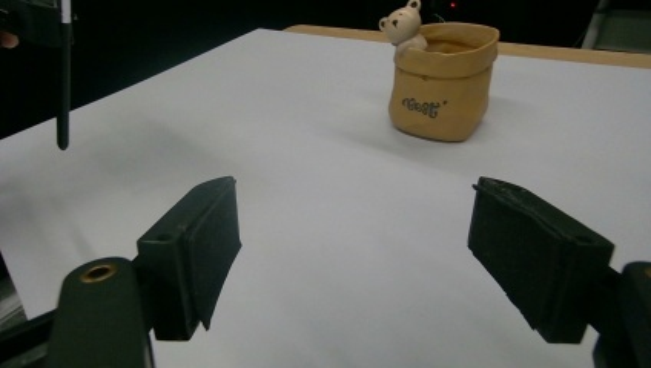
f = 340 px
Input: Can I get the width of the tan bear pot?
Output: 7.4 cm.
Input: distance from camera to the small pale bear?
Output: 24.5 cm.
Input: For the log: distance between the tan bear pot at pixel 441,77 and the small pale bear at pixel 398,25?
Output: 5.0 cm.
